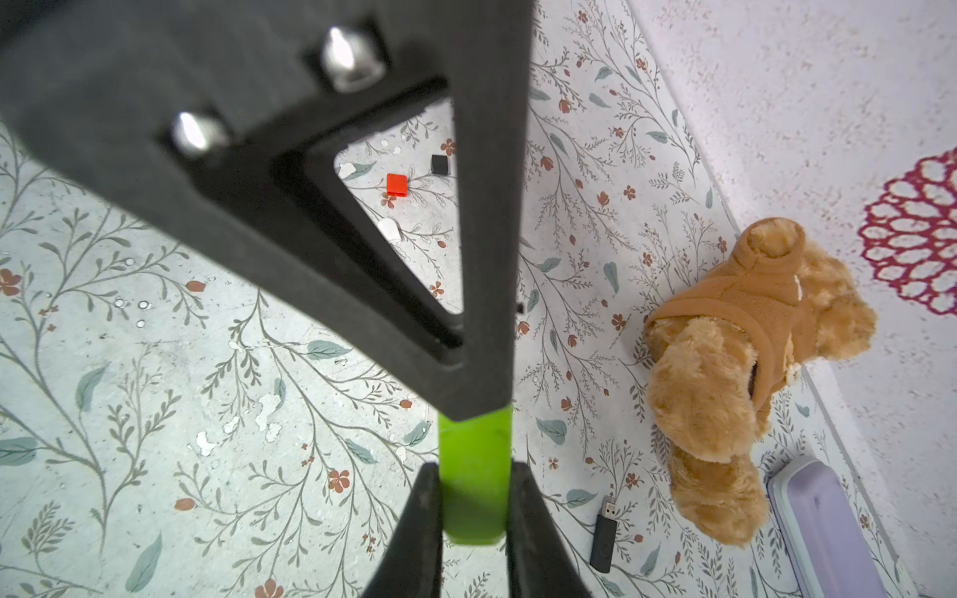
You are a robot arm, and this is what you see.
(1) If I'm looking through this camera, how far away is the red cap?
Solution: 29.3 cm
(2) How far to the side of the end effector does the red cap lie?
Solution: left 7.0 cm
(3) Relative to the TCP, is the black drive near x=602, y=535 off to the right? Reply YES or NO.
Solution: YES
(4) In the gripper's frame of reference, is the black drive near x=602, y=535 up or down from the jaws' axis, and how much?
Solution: down 22.1 cm
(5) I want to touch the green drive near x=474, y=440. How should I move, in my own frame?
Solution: left 0.1 cm, up 2.0 cm, back 0.4 cm
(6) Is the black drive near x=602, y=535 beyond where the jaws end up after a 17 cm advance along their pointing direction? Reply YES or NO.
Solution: NO
